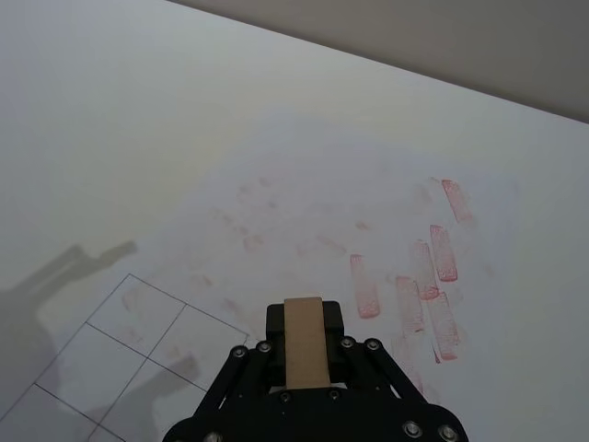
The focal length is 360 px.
Q1. What's the depth to pixel (x=172, y=168)? No need to be exact.
A1. approximately 264 millimeters

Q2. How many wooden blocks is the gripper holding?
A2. The gripper is holding one wooden block.

Q3. Next: the stamp at pixel (x=306, y=342) or pixel (x=334, y=72), which is closer to the camera?
A3. the stamp at pixel (x=306, y=342)

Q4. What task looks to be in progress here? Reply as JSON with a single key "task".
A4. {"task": "stamping marks onto a sheet of paper"}

Q5. Of pixel (x=445, y=156) and pixel (x=552, y=424), which is a longer way from the camera?
A5. pixel (x=445, y=156)

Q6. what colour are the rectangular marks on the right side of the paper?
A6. Light red

Q7. Is pixel (x=123, y=382) more than 100 millimeters from where the picture was taken?
A7. yes

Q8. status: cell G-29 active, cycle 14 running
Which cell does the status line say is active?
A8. Cell G-29

